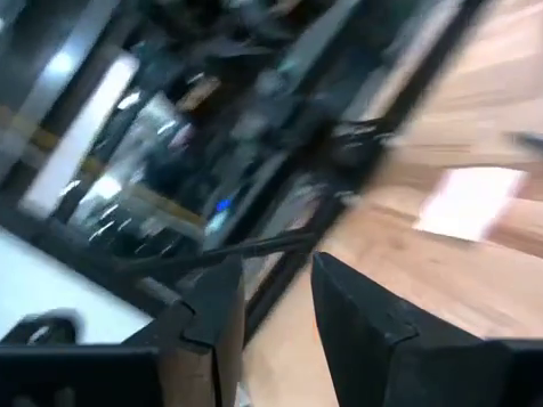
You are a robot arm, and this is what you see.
The spot at pixel (447, 201) or the spot at pixel (387, 385): which one is nearer the camera? Tell me briefly.
the spot at pixel (387, 385)
What's the length of the vector from the spot at pixel (508, 275) to the spot at pixel (387, 385)? Roughly is fine. Tell me briefly.
Around 283 mm.
The spot at pixel (508, 275) is how far from the camera? Roughly is fine. Tell me briefly.
Roughly 295 mm from the viewpoint.
Quick one: depth of the spot at pixel (483, 149)? Roughly is fine. Tell me briefly.
Looks like 407 mm.
